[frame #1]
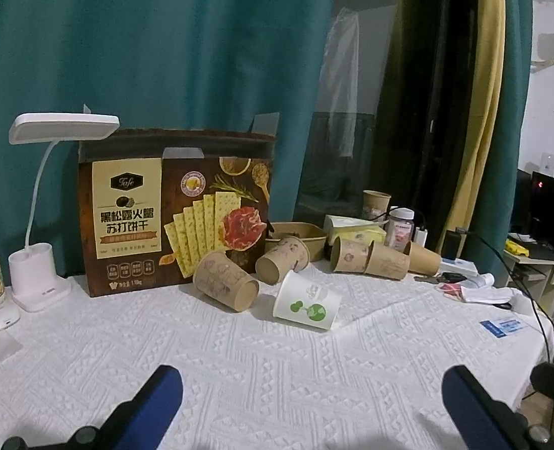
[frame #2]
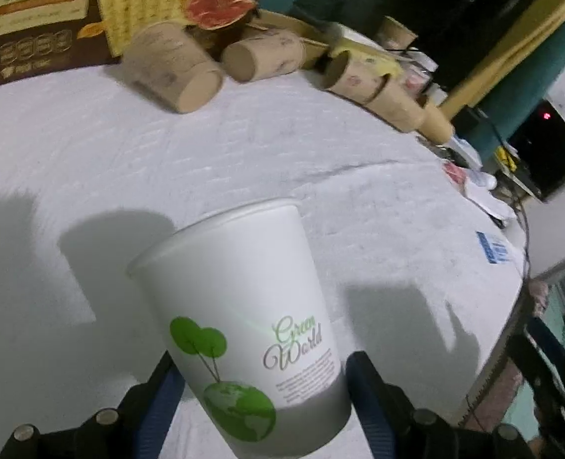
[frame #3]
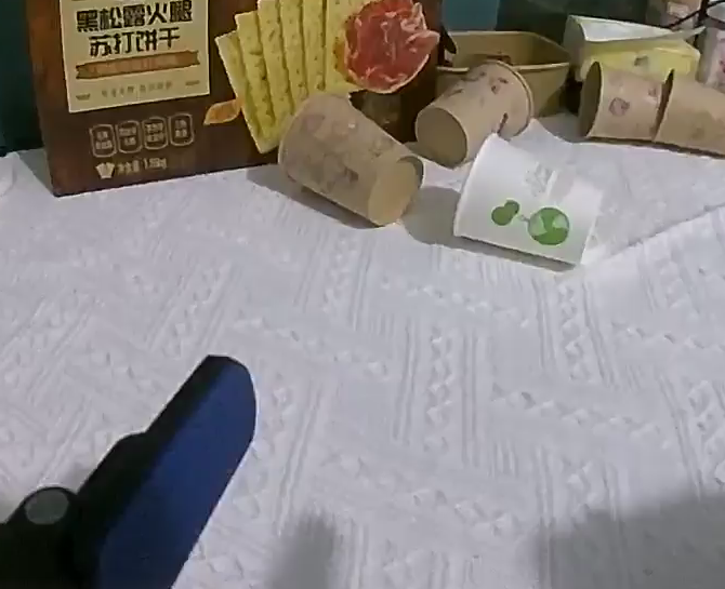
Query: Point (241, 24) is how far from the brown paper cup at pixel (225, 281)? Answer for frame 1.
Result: approx. 51 cm
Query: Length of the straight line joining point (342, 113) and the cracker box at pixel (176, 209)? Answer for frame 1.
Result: approx. 128 cm
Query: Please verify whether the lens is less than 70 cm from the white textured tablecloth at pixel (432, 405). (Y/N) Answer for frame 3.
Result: Y
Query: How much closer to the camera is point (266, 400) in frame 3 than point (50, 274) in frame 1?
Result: 10 cm
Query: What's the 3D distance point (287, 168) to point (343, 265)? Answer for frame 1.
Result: approx. 24 cm
